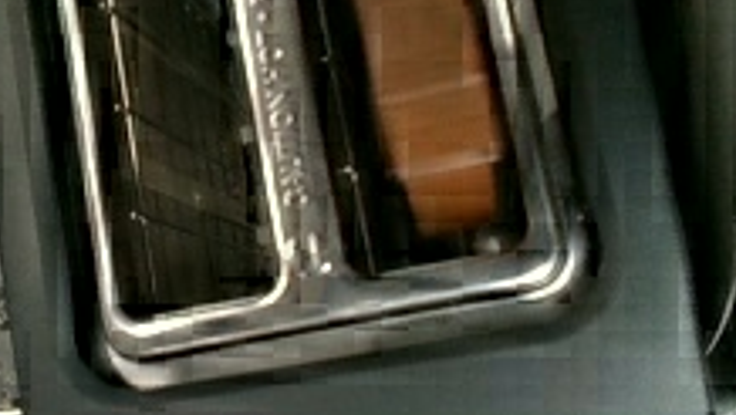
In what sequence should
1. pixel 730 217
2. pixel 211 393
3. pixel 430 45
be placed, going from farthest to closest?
pixel 211 393, pixel 730 217, pixel 430 45

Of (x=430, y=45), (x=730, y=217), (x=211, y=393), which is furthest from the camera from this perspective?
(x=211, y=393)

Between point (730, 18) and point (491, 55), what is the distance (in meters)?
0.043

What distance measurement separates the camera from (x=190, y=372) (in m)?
0.212

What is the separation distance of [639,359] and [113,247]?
0.108m

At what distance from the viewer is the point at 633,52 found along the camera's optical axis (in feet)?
0.641

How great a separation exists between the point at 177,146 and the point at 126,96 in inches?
1.32

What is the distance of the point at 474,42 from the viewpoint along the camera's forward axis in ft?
0.509

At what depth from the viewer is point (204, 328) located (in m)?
0.213

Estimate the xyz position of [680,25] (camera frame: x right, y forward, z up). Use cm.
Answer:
(5.5, 19.2, 3.2)

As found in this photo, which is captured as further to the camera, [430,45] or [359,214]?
[359,214]

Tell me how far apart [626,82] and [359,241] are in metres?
0.058

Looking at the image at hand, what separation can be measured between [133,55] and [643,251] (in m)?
0.136

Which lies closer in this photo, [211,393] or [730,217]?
[730,217]

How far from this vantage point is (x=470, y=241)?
0.686 feet

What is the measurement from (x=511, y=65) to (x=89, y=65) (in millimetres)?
94

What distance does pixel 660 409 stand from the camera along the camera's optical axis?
0.189 m

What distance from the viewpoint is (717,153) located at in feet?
0.601

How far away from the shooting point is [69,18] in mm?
229

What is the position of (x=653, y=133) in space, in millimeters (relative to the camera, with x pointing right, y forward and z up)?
(50, 194, 13)

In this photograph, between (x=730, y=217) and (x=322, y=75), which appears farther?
(x=322, y=75)

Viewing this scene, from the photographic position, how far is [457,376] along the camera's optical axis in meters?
0.197

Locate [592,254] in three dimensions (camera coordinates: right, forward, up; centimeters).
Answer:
(4.1, 19.8, -0.9)
